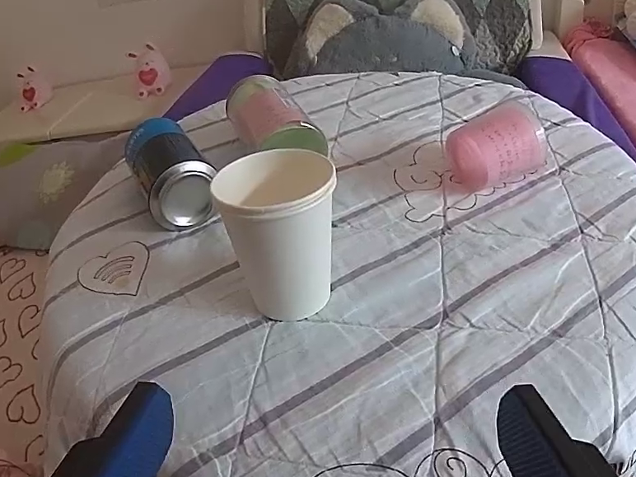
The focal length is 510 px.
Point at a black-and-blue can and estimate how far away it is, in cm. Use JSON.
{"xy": [171, 174], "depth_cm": 39.1}
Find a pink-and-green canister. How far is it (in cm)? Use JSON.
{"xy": [273, 116], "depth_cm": 43.4}
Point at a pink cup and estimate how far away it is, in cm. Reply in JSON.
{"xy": [495, 145], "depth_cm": 39.1}
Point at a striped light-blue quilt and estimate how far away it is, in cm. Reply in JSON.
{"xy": [384, 289], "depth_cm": 34.5}
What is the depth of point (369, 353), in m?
0.30
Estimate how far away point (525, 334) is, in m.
0.30
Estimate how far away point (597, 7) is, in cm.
115.3
